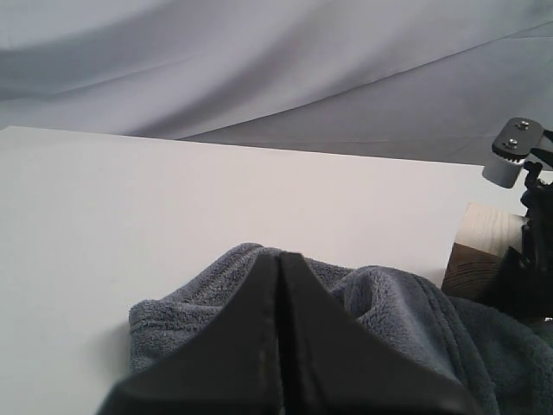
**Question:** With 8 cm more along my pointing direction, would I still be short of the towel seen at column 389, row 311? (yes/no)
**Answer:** Yes.

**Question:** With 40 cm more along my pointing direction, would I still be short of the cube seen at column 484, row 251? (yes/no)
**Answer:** No.

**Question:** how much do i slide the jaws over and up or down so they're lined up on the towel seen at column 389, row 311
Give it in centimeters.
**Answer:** Right: 7.3 cm and down: 10.1 cm.

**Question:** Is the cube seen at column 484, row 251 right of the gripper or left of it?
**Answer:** Right.

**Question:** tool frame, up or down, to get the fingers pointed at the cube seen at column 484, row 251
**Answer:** Down.

